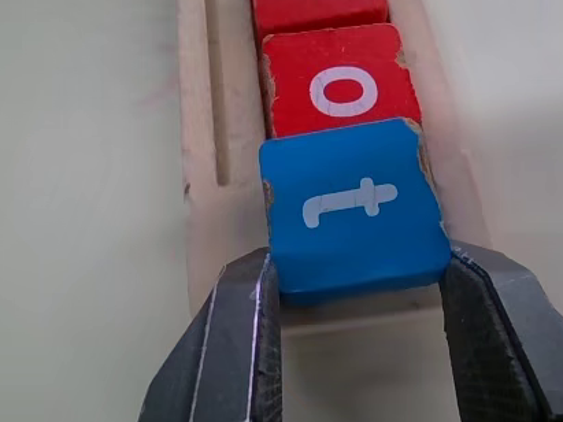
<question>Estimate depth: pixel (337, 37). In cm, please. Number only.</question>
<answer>11.8</answer>
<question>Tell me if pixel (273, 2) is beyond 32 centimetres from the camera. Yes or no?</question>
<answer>No</answer>
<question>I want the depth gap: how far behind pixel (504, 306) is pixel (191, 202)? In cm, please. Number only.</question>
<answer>4.7</answer>
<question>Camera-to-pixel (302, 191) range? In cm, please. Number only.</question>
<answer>9.9</answer>
